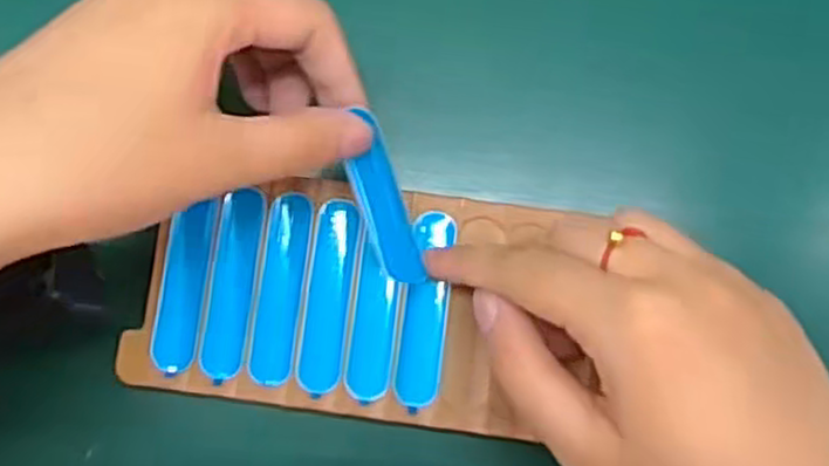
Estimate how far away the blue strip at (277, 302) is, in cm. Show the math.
Edges: (294, 193), (267, 387)
Real size ~ 6.4 cm
Apparent size = sqrt((294 - 267)**2 + (387 - 193)**2) = 196 px
Focal length ~ 890 px
Distance from the camera = focal length * real size / apparent size = 890 * 6.4 / 196 = 29.1 cm
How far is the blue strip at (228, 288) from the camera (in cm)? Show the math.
Edges: (246, 190), (218, 384)
Real size ~ 6.4 cm
Apparent size = sqrt((246 - 218)**2 + (384 - 190)**2) = 196 px
Distance from the camera = focal length * real size / apparent size = 890 * 6.4 / 196 = 29.1 cm
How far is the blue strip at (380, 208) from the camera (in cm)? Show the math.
Edges: (352, 111), (417, 285)
Real size ~ 5.7 cm
Apparent size = sqrt((417 - 352)**2 + (285 - 111)**2) = 186 px
Distance from the camera = focal length * real size / apparent size = 890 * 5.7 / 186 = 27.3 cm
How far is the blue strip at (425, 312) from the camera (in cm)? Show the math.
Edges: (437, 211), (413, 413)
Real size ~ 6.5 cm
Apparent size = sqrt((437 - 413)**2 + (413 - 211)**2) = 203 px
Distance from the camera = focal length * real size / apparent size = 890 * 6.5 / 203 = 28.5 cm
